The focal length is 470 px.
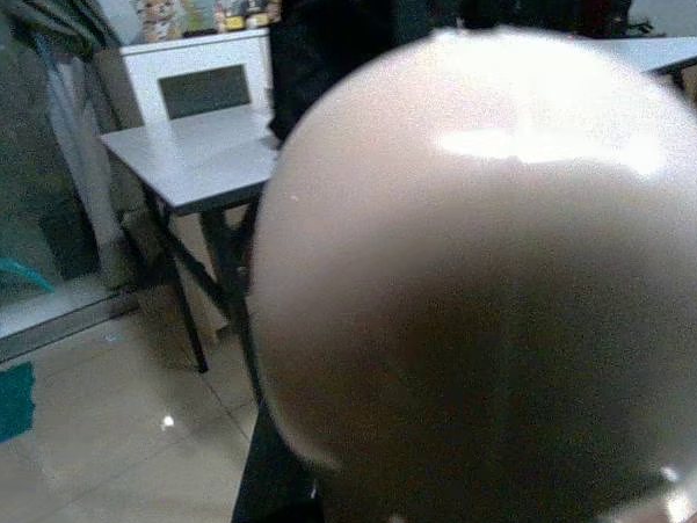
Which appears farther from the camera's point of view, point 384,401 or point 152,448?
point 152,448

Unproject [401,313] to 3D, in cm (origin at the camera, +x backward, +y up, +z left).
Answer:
(-6.6, -0.7, -0.7)

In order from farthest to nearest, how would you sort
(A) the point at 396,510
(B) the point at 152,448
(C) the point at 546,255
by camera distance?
(B) the point at 152,448
(A) the point at 396,510
(C) the point at 546,255

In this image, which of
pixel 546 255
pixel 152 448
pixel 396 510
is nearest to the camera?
pixel 546 255

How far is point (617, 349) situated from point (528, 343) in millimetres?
12

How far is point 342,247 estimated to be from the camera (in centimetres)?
6.8

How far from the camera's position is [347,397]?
7.5 centimetres

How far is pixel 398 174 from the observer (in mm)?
65

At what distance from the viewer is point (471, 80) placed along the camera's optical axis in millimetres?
69

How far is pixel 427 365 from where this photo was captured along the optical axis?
67 millimetres

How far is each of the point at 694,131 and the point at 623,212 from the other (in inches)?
1.03

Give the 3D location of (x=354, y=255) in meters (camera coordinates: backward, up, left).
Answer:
(-0.067, 0.001, -0.001)

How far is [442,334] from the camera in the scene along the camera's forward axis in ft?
0.213

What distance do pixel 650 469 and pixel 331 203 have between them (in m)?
0.067

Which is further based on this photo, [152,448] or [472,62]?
[152,448]

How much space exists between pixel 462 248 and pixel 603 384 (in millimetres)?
28

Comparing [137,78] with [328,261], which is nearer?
[328,261]

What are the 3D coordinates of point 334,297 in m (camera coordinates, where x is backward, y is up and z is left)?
(-0.070, -0.005, 0.002)

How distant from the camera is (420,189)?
63 millimetres

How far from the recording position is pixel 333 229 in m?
0.069

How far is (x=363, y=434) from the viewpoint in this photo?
0.077 metres

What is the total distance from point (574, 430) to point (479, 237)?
3.3 centimetres

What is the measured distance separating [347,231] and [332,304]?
11 mm
